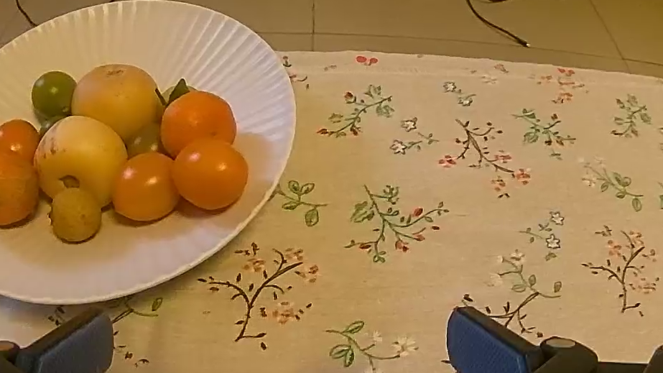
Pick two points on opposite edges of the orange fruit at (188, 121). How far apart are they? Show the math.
True size ≈ 3.6 cm
Opposite edges: (161, 129), (231, 111)
Size in pixels = √((231 - 161)² + (129 - 111)²) = 72 px
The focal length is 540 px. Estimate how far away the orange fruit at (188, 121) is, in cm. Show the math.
Depth = focal length · true size / size in pixels = 540 · 3.6 / 72 = 27.0 cm
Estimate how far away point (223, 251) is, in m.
0.266
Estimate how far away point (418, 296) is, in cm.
24.9
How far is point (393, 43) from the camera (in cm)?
85.3
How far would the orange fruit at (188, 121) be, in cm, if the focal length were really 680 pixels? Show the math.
Depth = focal length · true size / size in pixels = 680 · 3.6 / 72 = 34.0 cm
